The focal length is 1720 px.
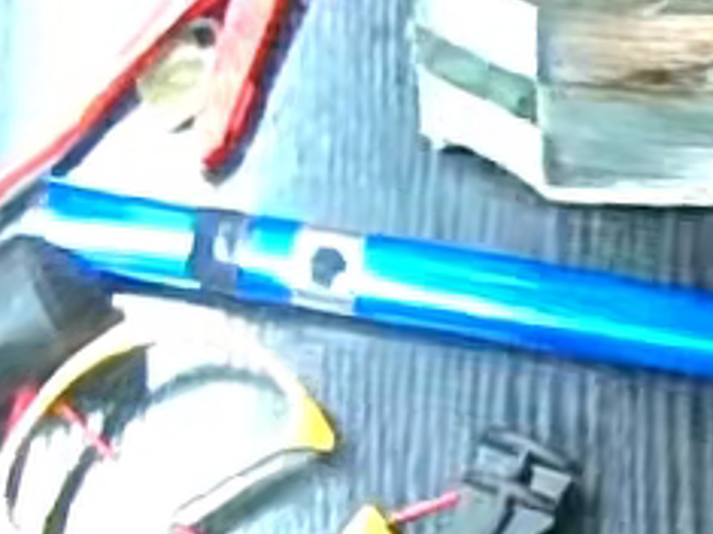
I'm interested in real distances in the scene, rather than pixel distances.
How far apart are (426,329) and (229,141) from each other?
0.070 metres

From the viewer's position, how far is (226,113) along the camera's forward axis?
0.428 meters

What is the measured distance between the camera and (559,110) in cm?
37.1

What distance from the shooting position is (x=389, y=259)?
0.398 meters

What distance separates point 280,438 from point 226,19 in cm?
10.8

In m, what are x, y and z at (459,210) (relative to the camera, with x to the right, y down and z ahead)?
(0.025, -0.014, 0.421)

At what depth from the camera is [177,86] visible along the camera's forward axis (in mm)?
437

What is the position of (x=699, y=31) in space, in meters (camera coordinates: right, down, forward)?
(0.067, -0.046, 0.330)

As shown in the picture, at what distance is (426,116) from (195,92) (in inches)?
2.30

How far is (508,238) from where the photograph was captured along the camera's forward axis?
1.365 feet

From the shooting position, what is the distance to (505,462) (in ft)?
1.237

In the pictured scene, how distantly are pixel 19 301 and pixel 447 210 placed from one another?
0.338ft

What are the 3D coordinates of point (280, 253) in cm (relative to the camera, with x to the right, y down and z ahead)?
(-1.7, -0.3, 39.9)

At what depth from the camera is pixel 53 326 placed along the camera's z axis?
1.275 feet

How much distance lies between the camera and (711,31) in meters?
0.329

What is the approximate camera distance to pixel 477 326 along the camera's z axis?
15.69 inches

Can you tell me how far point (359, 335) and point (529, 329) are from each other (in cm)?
4.3

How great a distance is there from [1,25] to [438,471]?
0.161 metres
